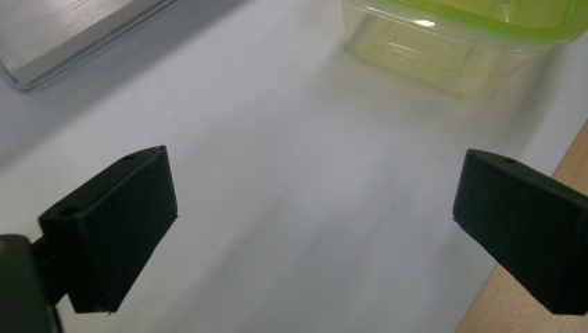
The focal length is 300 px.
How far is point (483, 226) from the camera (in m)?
0.081
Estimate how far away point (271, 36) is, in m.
0.193
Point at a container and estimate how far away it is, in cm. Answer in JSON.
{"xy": [472, 36], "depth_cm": 12.2}
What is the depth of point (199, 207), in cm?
14.1
